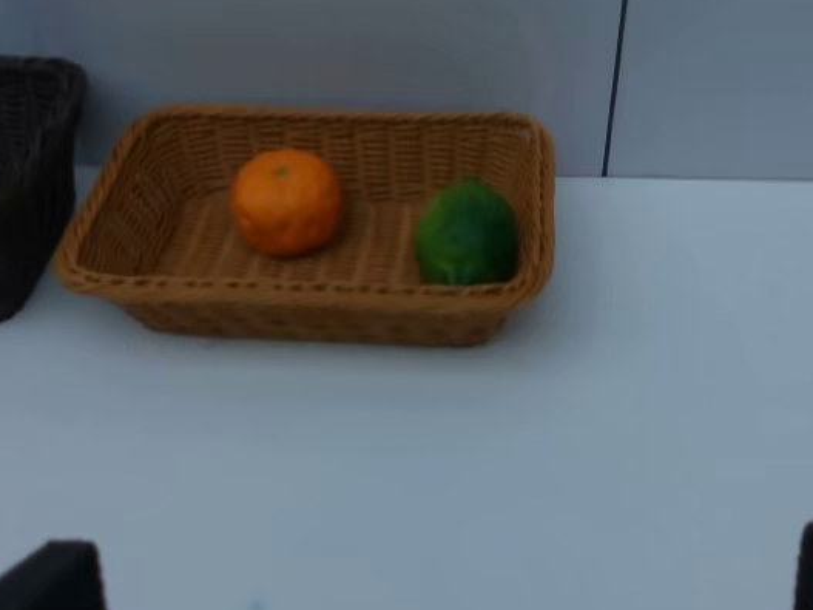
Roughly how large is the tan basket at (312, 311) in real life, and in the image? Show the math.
Physical size ≈ 29.6 cm
Edge pixels: (72, 220), (555, 232)
Apparent size = √((555 − 72)² + (232 − 220)²) = 483 px
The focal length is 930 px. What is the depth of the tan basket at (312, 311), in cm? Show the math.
Distance from the camera = focal length × physical size ÷ apparent size = 930 × 29.6 ÷ 483 = 57.0 cm
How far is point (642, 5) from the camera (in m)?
0.603
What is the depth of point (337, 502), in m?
0.494
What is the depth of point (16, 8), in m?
0.654
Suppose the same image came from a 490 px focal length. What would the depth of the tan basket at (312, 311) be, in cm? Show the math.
Distance from the camera = focal length × physical size ÷ apparent size = 490 × 29.6 ÷ 483 = 30.0 cm
